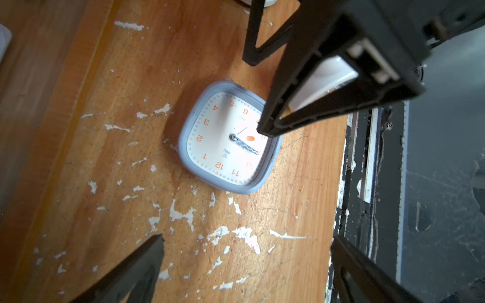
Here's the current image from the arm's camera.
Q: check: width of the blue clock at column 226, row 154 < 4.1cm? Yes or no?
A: No.
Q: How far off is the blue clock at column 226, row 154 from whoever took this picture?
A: The range from the camera to the blue clock at column 226, row 154 is 16.8cm.
